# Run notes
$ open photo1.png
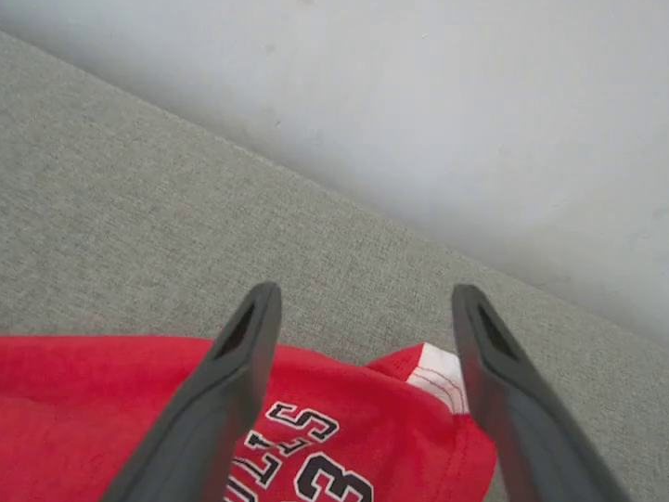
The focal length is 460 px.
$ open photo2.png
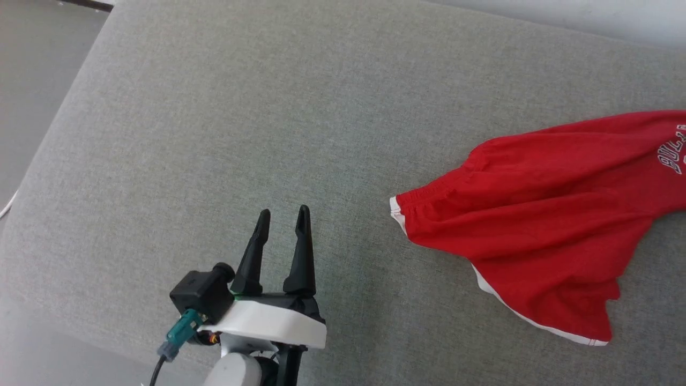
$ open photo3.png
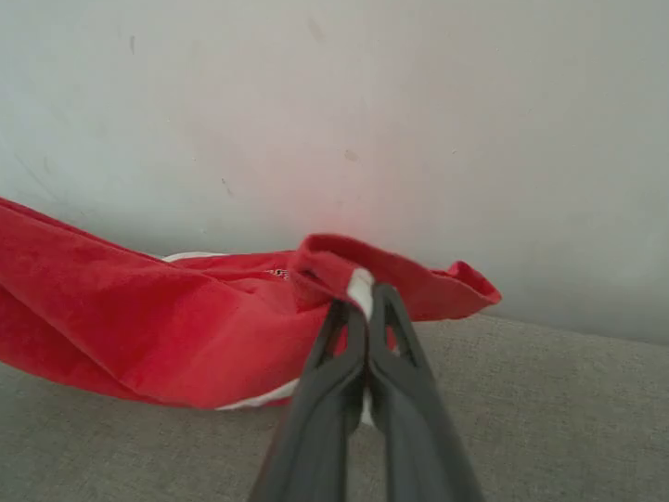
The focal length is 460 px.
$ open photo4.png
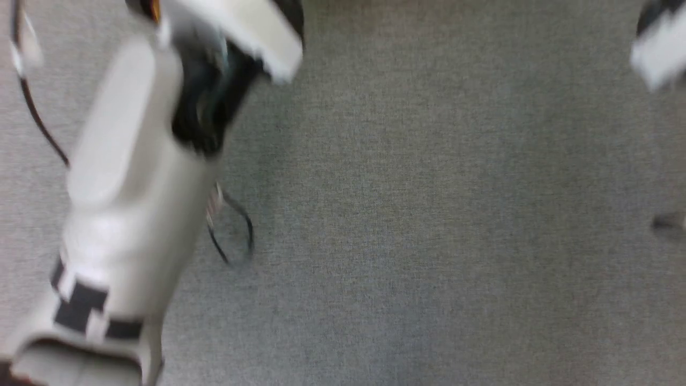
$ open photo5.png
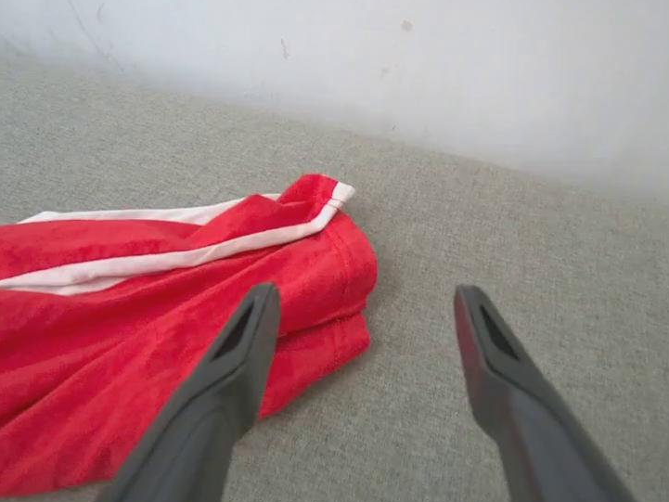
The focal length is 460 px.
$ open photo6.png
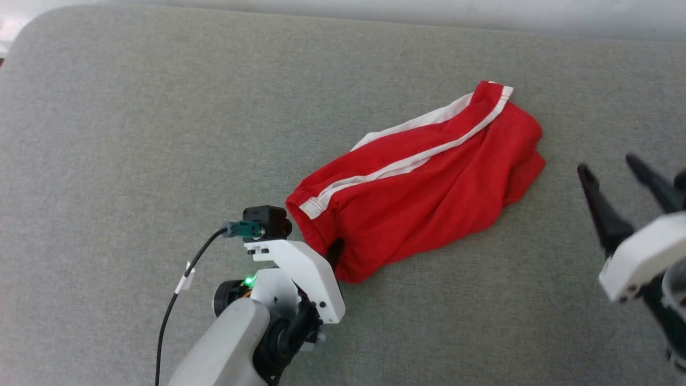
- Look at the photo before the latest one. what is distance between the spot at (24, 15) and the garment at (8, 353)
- 21.0 in.
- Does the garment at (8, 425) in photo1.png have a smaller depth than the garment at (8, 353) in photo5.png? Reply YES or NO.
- YES.
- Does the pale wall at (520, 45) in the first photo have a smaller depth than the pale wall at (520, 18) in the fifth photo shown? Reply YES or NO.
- YES.
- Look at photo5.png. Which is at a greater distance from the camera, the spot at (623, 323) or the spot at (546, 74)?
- The spot at (546, 74).
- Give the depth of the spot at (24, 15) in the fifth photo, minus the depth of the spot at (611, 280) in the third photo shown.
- 10.0 in.
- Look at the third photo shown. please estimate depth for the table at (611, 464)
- 7.9 in.
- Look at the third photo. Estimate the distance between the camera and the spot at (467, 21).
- 8.7 in.
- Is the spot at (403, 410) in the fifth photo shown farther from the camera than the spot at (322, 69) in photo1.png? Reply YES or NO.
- NO.
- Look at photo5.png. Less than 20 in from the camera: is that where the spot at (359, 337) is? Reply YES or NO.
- YES.
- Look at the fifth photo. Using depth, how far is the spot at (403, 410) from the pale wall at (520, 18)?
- 12.2 in.
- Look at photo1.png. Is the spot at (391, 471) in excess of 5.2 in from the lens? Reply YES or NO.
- YES.
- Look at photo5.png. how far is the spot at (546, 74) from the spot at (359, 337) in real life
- 11.5 in.
